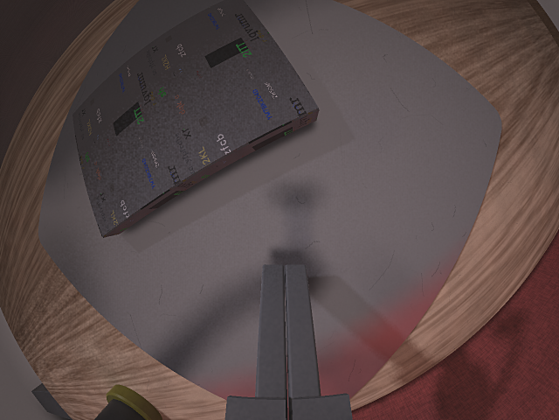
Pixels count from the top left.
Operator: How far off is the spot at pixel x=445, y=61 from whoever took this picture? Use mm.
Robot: That's 143 mm.
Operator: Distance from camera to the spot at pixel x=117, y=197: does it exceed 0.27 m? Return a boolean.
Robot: false
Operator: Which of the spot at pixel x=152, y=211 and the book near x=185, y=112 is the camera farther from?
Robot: It would be the spot at pixel x=152, y=211.
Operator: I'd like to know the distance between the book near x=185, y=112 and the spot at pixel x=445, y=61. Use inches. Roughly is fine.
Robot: Around 9 in.
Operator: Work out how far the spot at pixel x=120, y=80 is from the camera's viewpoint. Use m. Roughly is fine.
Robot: I'd say 0.14 m.
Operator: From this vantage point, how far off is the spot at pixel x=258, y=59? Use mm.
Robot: About 133 mm from the camera.
